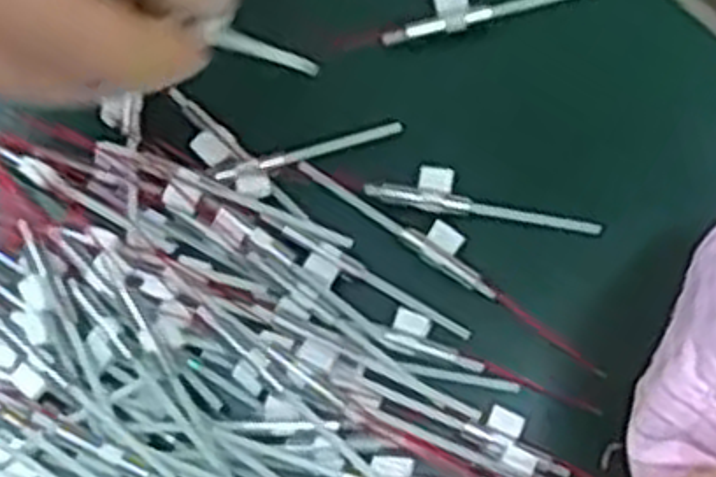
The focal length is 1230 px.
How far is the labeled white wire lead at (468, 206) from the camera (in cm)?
31.3
